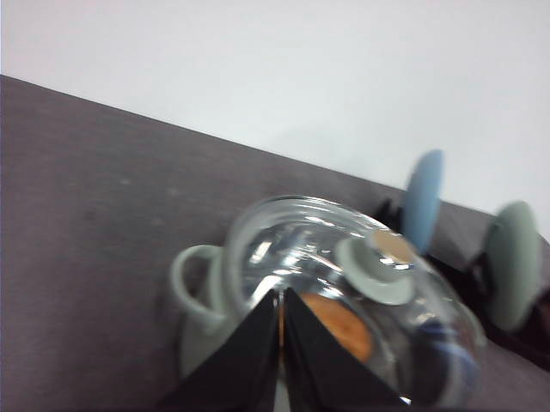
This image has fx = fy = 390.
Q: Who's farther from the camera here, pixel (x=151, y=87) or pixel (x=143, y=359)?
A: Pixel (x=151, y=87).
Q: Pick the farther one: the orange-brown oval potato near (x=337, y=324) or pixel (x=150, y=221).
A: Pixel (x=150, y=221).
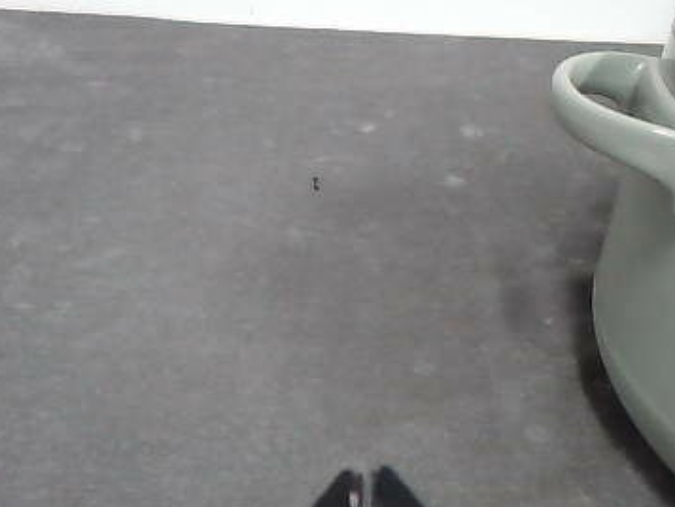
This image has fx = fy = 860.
Q: Who's farther from the camera here, pixel (x=276, y=133) or pixel (x=144, y=311)?
A: Pixel (x=276, y=133).
Q: Pick the farther one: pixel (x=84, y=284) or pixel (x=473, y=454).
A: Pixel (x=84, y=284).
